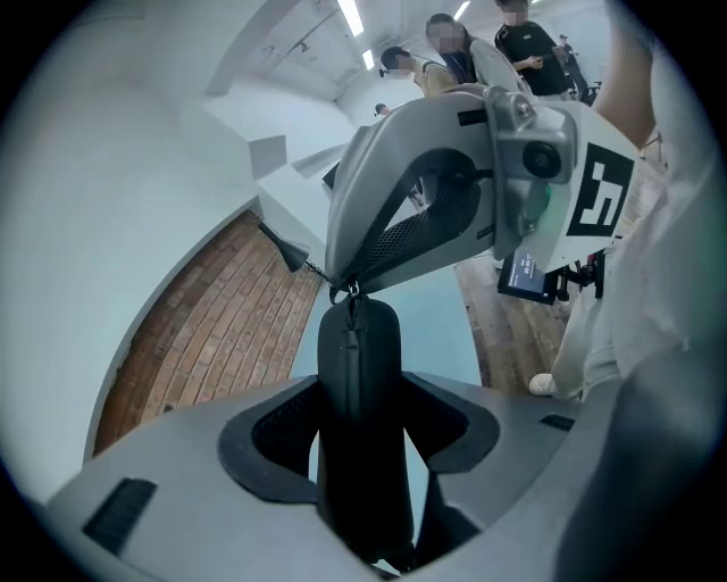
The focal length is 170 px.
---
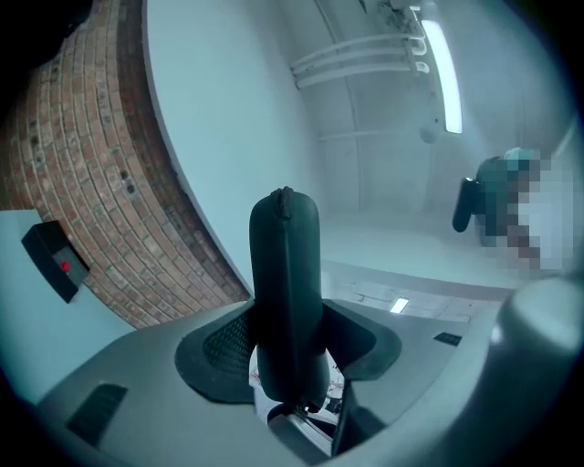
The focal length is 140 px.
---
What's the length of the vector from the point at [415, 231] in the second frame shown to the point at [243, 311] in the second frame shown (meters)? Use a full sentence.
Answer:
The direct distance between the point at [415, 231] in the second frame shown and the point at [243, 311] in the second frame shown works out to 2.075 m.
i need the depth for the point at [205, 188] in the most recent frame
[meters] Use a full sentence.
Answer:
Relative to the camera, the point at [205, 188] in the most recent frame sits at a depth of 0.633 m.
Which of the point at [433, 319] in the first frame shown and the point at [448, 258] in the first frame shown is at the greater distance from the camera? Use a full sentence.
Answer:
Seen from the camera, of the point at [433, 319] in the first frame shown and the point at [448, 258] in the first frame shown the further one is the point at [433, 319] in the first frame shown.
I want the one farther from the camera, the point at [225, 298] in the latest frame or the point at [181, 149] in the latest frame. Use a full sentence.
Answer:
Of the point at [225, 298] in the latest frame and the point at [181, 149] in the latest frame, the one sitting further away is the point at [225, 298] in the latest frame.
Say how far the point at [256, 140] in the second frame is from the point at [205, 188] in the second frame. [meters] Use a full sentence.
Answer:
A string stretched from the point at [256, 140] in the second frame to the point at [205, 188] in the second frame would measure 0.539 m.
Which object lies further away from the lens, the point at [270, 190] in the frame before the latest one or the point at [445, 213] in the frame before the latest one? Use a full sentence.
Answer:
Comparing the point at [270, 190] in the frame before the latest one with the point at [445, 213] in the frame before the latest one, the object at greater depth is the point at [270, 190] in the frame before the latest one.
